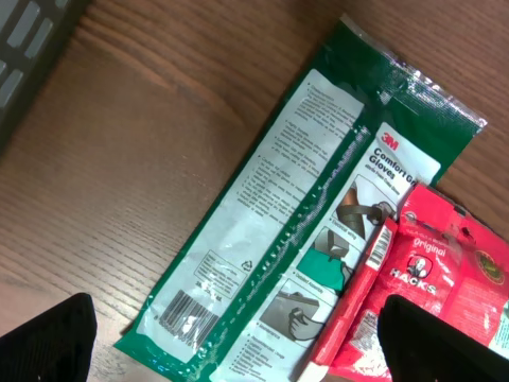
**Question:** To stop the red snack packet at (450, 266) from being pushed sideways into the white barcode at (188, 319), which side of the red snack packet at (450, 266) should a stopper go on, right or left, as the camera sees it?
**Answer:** Left

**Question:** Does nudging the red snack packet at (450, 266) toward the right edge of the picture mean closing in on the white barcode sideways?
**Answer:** No

